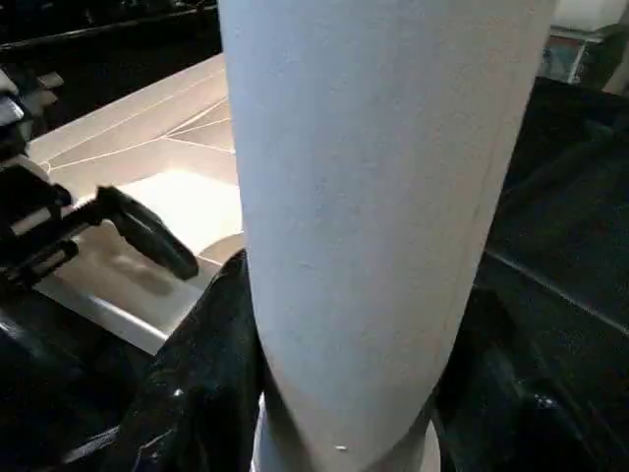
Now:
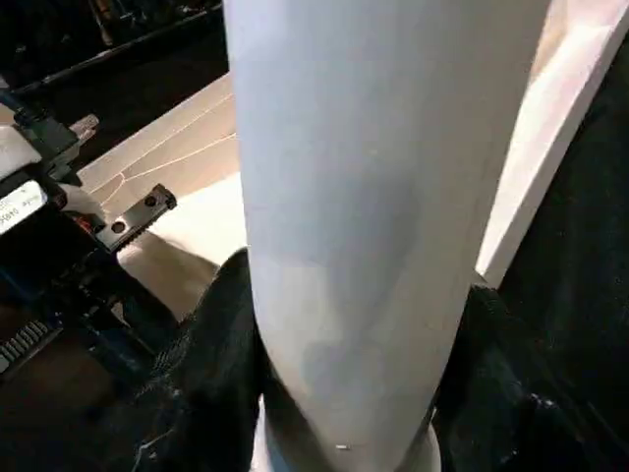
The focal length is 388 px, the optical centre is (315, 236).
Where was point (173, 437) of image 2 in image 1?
on the gripper
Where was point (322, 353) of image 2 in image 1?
moved
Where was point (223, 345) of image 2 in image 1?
on the gripper
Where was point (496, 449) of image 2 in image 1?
on the gripper
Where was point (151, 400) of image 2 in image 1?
on the gripper
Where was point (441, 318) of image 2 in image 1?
on the gripper
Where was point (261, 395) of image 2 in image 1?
on the gripper
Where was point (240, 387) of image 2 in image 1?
on the gripper
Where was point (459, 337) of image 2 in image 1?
on the gripper
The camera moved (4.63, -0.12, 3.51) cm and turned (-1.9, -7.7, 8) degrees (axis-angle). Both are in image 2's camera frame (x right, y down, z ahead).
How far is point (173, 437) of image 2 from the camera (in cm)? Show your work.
Same point in image 1: it moves with the camera, so can't triangulate
Depth by eye ≈ 4.9 cm
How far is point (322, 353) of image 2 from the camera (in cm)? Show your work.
Same point in image 1: it moved, so can't triangulate
Depth by eye ≈ 6.2 cm
